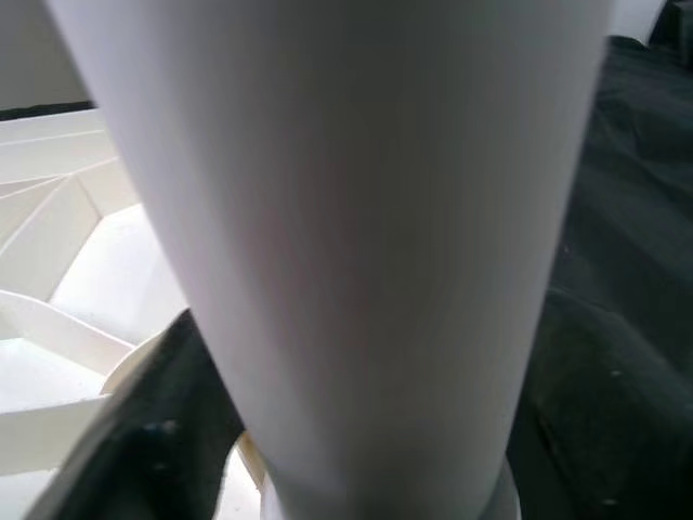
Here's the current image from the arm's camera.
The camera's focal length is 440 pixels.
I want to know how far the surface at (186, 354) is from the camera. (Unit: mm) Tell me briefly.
Close to 66 mm.
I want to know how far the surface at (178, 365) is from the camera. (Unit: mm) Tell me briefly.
Close to 64 mm.
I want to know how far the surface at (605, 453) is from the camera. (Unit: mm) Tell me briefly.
Close to 61 mm.
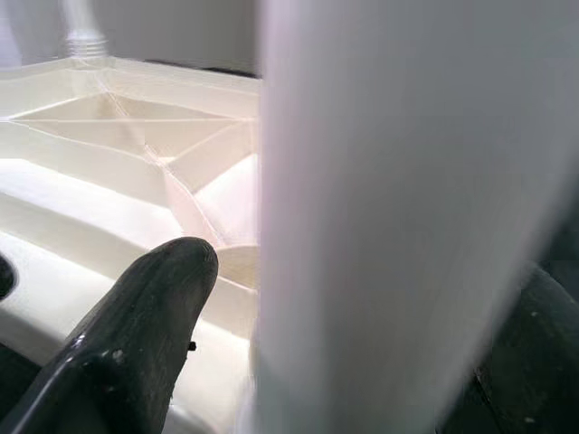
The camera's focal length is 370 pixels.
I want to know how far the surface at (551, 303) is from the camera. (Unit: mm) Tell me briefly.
Close to 62 mm.
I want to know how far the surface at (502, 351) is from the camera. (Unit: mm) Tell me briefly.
Close to 65 mm.
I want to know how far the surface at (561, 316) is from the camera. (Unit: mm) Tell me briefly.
Close to 60 mm.
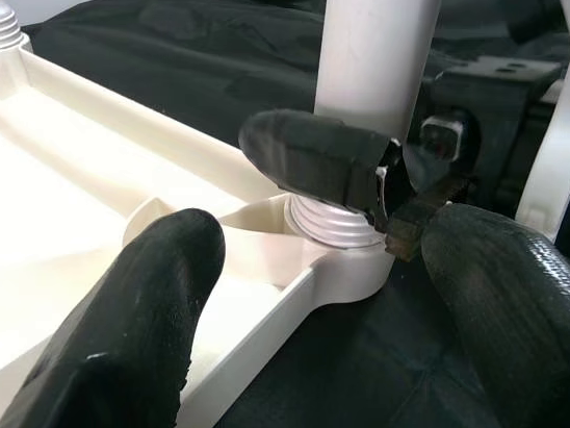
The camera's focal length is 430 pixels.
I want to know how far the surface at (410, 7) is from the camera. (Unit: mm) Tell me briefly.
Close to 124 mm.
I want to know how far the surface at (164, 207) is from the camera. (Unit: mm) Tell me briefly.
Close to 190 mm.
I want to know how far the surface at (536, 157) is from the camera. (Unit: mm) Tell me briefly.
Close to 107 mm.
